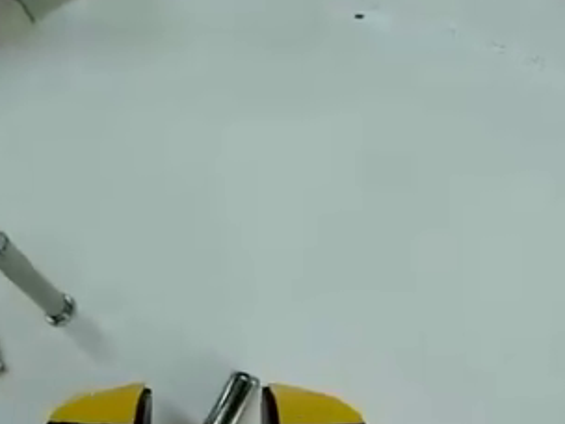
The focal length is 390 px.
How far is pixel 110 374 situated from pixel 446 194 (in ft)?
0.595

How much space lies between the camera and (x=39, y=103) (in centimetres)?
29.8

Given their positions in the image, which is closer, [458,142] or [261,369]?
[261,369]

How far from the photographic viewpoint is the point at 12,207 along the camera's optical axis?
0.690 ft

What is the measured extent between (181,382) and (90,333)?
0.162ft

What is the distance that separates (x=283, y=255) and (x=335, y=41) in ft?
0.708

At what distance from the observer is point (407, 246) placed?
175mm

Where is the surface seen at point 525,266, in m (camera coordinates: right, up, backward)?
(0.119, -0.025, -0.163)

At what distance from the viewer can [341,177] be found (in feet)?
0.678

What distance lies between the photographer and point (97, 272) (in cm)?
17.5

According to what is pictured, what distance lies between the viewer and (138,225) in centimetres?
19.3

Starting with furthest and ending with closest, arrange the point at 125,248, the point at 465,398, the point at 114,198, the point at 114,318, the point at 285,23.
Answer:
the point at 285,23 > the point at 114,198 > the point at 125,248 > the point at 114,318 > the point at 465,398

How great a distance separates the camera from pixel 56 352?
14.7 centimetres

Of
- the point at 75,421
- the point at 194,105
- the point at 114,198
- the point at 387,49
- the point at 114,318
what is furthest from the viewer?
the point at 387,49

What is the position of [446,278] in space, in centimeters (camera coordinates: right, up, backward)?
(7.4, -2.8, -16.3)

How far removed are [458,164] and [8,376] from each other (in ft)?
0.841

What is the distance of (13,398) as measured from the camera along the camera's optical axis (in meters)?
0.130

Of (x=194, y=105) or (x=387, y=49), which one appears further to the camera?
(x=387, y=49)

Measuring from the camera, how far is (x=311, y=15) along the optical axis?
35.3 centimetres

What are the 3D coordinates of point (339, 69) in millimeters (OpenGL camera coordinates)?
(45, 104, -279)

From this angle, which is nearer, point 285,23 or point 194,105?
point 194,105

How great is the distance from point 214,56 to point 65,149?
0.145 metres

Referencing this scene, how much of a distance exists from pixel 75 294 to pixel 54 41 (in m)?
0.397
